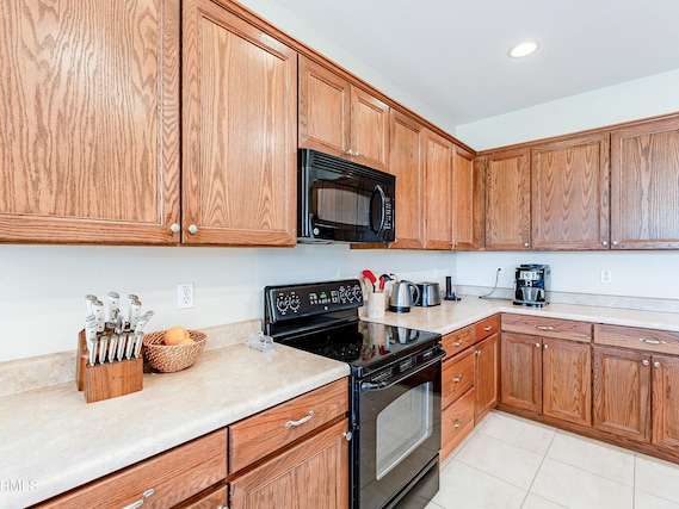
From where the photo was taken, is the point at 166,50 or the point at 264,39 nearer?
the point at 166,50

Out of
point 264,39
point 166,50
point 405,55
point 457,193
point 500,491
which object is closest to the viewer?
point 166,50

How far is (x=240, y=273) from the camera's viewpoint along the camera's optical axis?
1677 mm

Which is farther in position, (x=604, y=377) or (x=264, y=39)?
(x=604, y=377)

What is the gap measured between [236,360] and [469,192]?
96.9 inches

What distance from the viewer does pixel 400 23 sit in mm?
1938

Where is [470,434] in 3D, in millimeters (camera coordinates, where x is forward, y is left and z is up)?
(2429, -931, -1280)

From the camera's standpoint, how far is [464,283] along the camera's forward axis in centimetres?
348

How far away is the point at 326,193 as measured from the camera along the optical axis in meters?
1.58

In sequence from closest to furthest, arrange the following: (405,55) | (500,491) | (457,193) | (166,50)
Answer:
1. (166,50)
2. (500,491)
3. (405,55)
4. (457,193)

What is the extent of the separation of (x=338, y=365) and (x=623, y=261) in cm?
261

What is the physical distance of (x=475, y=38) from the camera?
2.06m

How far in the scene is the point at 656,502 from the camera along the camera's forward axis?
1791 mm

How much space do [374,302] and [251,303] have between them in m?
0.83

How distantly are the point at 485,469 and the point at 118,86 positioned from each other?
101 inches

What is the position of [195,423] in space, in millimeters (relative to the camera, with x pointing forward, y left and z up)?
(881, 377, -442)

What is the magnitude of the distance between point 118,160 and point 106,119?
116mm

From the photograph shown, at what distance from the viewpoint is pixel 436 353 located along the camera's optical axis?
5.78 feet

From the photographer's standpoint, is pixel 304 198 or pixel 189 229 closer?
pixel 189 229

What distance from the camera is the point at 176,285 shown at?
145cm

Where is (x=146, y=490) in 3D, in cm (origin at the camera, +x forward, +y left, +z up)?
(79, 45, -56)

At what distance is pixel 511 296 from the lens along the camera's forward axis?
10.4 ft

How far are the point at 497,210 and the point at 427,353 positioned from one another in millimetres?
1839
